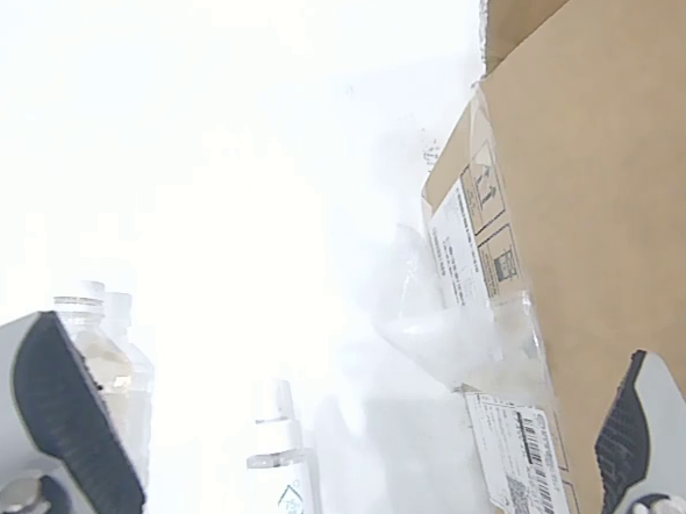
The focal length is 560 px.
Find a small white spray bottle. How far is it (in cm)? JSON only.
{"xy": [283, 492], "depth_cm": 33.6}
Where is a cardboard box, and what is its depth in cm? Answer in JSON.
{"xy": [665, 126], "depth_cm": 17.7}
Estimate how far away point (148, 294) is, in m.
0.377
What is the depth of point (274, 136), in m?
0.389
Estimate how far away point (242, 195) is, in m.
0.385
